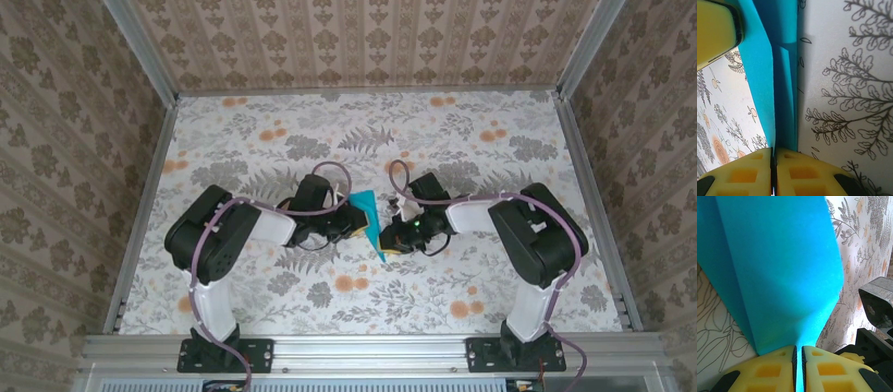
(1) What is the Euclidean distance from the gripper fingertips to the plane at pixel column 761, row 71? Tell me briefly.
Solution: Right now, the plane at pixel column 761, row 71 is 4.7 centimetres from the gripper tips.
